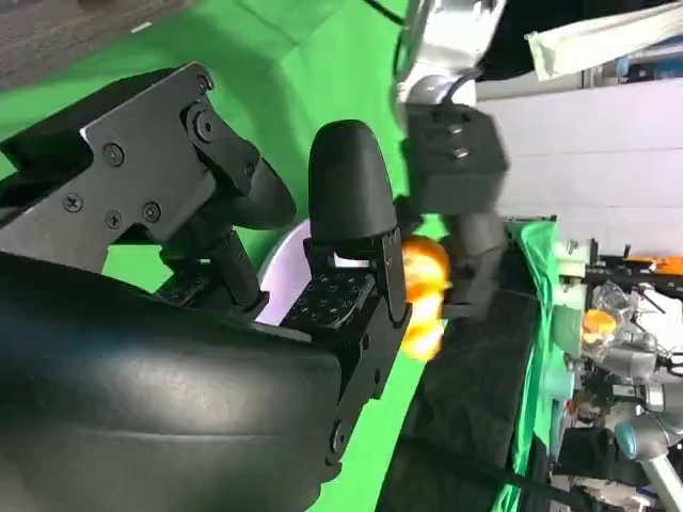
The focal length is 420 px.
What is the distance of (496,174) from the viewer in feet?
0.82

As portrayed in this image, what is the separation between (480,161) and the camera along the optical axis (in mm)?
252

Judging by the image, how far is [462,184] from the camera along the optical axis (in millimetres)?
248

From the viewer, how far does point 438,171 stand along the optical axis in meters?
0.24

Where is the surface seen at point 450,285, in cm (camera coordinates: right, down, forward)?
(7.6, 1.8, 29.0)

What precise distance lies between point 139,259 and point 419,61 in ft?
0.73

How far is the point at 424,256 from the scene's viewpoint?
277 mm

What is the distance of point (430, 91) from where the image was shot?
273mm

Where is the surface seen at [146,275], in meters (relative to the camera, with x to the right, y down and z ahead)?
(-0.129, 0.010, 0.276)

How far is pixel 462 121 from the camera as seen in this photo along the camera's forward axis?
10.43 inches

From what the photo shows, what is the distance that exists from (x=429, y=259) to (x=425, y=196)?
0.157ft

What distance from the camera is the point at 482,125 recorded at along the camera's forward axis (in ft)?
0.88

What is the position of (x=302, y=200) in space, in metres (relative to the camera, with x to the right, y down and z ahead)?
(-0.038, -0.058, 0.407)

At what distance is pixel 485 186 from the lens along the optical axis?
0.25 m
